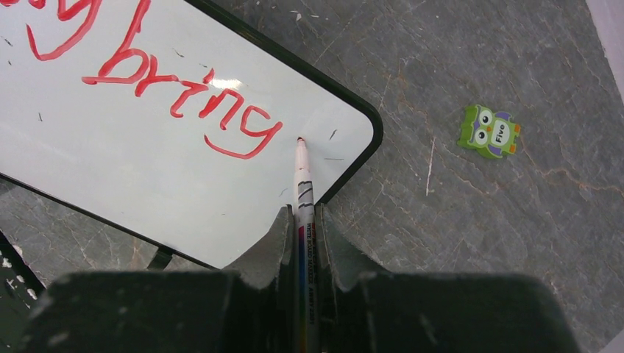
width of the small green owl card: 6.5 cm
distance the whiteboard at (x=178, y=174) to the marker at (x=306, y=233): 15.2 cm
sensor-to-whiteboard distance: 22.3 cm
